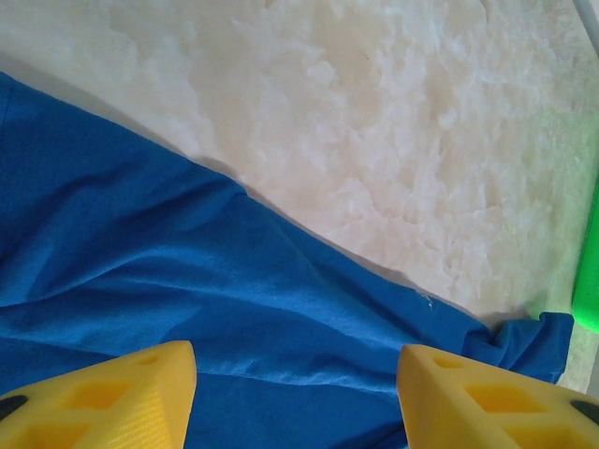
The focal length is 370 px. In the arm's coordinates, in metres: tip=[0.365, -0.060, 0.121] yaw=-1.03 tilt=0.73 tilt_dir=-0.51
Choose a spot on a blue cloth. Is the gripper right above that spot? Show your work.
Blue cloth: pixel (134, 248)
Spot straight below the gripper: (172, 284)
Error right in the image ≈ -0.015 m
Error up in the image ≈ 0.018 m
Image right, in the arm's axes = (cos(yaw), sin(yaw)) = (cos(-1.03), sin(-1.03)) = (0.515, -0.857)
Image up, in the arm's axes = (-sin(yaw), cos(yaw)) = (0.857, 0.515)
Move = error right × image right + error up × image up = -0.015 × (0.515, -0.857) + 0.018 × (0.857, 0.515) = (0.008, 0.022) m
Target = tip + move = (0.365, -0.060) + (0.008, 0.022) = (0.373, -0.038) m
Length of the move = √(0.008² + 0.022²) = 0.023 m
Lined up (within 0.02 m)? 0.023 ≥ 0.02, so no
